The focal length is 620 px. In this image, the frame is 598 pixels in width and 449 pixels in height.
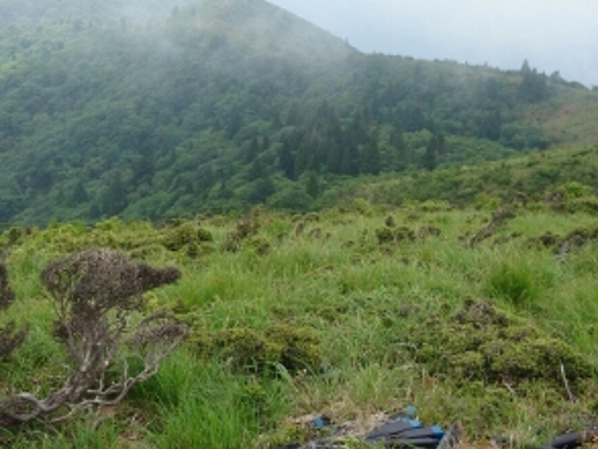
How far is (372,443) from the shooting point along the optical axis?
8.94 feet

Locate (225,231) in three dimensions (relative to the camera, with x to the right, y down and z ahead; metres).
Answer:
(-1.30, 0.12, 10.89)

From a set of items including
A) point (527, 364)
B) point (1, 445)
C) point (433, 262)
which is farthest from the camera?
point (433, 262)

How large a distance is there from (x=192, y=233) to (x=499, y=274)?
15.1ft

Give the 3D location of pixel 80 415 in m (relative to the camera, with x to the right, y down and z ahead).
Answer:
(-1.06, 0.92, 3.03)

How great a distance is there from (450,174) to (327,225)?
29944 millimetres

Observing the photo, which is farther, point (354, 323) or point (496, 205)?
point (496, 205)

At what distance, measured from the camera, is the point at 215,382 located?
140 inches

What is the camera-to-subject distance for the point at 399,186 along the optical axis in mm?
41634

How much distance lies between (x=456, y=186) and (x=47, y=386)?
3421cm

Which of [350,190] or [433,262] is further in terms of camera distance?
[350,190]

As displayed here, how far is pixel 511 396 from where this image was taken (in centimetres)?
350

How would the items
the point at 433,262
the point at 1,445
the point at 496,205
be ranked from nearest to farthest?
the point at 1,445, the point at 433,262, the point at 496,205

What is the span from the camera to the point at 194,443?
9.21ft

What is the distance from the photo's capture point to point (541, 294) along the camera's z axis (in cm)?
566

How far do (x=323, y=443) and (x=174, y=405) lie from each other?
987mm

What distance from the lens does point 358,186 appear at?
5585 centimetres

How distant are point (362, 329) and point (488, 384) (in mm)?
1081

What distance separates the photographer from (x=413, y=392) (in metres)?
3.53

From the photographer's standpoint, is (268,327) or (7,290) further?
(268,327)

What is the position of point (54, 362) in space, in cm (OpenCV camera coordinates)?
(-150, 84, 380)

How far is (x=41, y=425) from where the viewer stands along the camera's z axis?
2.98 metres

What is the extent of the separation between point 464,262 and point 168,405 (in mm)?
4176
